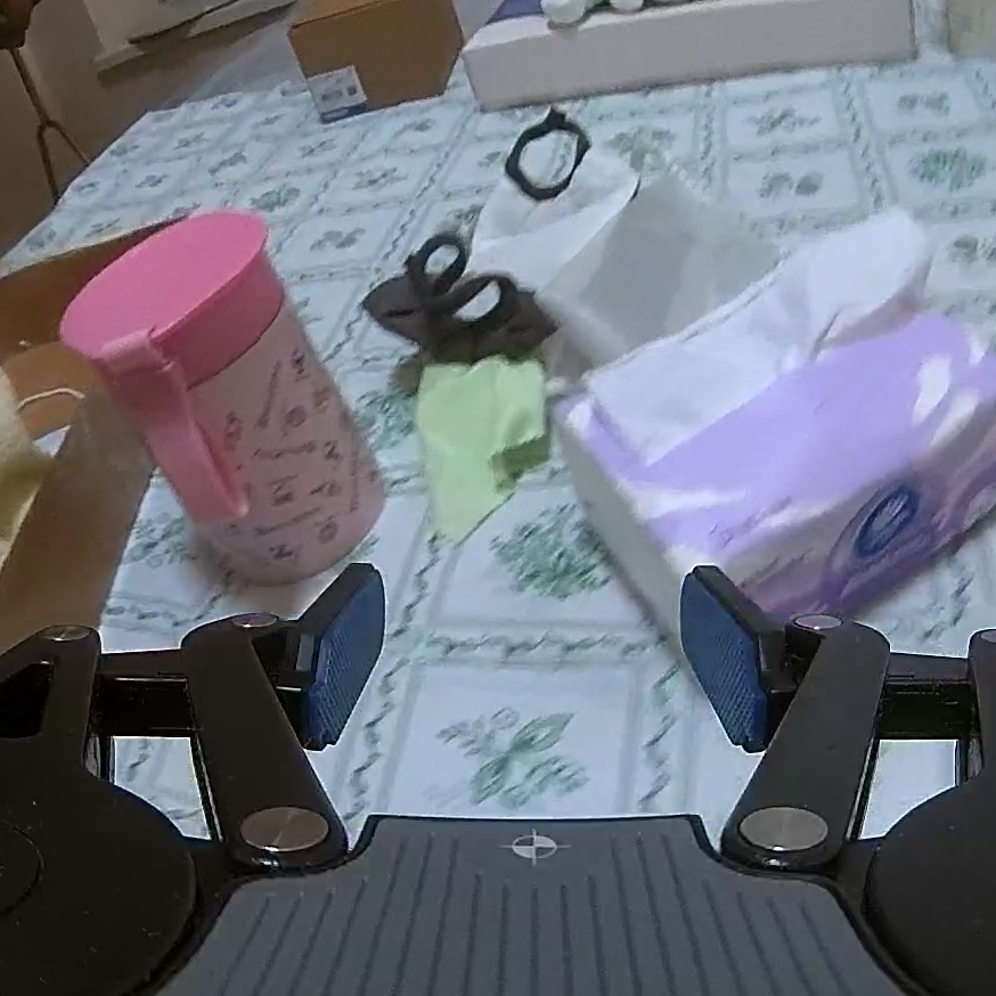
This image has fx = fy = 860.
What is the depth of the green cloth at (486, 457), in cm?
39.5
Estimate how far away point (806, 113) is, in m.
0.544
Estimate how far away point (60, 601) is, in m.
0.332
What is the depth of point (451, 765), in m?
0.267
